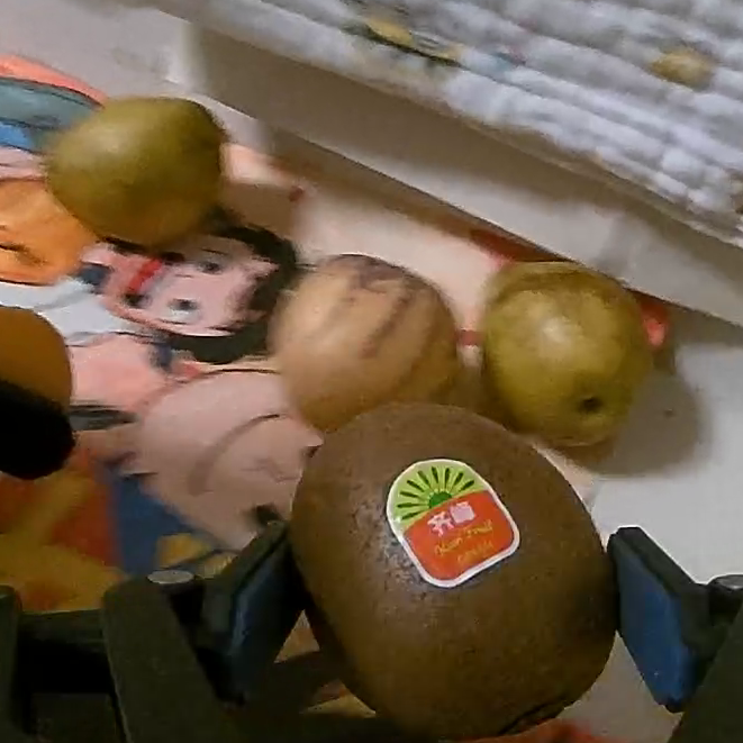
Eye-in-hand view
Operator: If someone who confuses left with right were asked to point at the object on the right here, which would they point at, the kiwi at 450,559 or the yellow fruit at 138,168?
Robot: The yellow fruit
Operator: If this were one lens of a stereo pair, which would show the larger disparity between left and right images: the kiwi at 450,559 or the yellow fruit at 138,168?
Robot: The kiwi
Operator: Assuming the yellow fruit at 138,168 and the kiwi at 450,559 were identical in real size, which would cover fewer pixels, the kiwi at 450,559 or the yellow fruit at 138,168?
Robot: The yellow fruit
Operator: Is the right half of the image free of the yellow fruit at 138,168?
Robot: Yes
